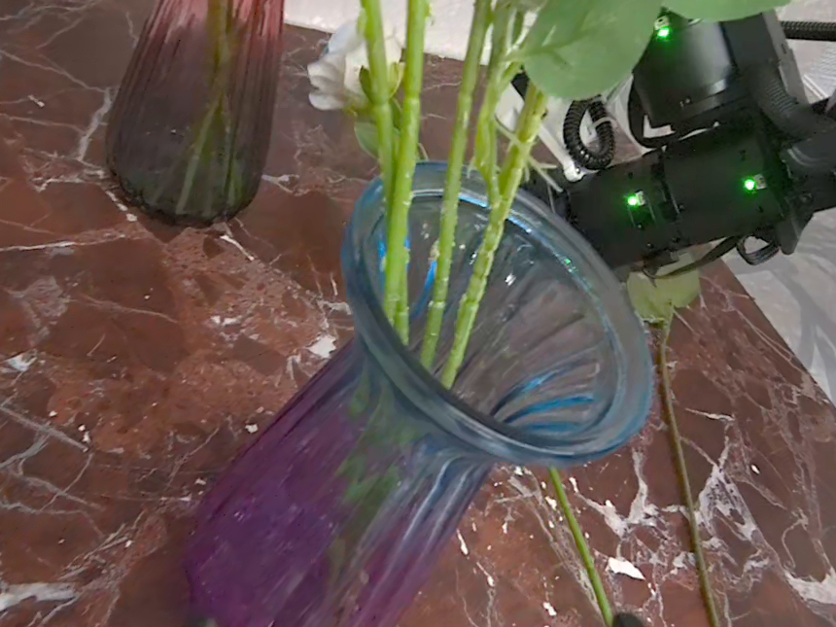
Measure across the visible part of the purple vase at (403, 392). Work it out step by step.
Real size ≈ 21.5 cm
Endpoints: (186, 573), (584, 243)
Size in the image = √((584 − 186)² + (573 − 243)²) = 517 px
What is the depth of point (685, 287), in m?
0.655
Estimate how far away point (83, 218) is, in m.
0.416
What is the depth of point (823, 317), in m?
0.774
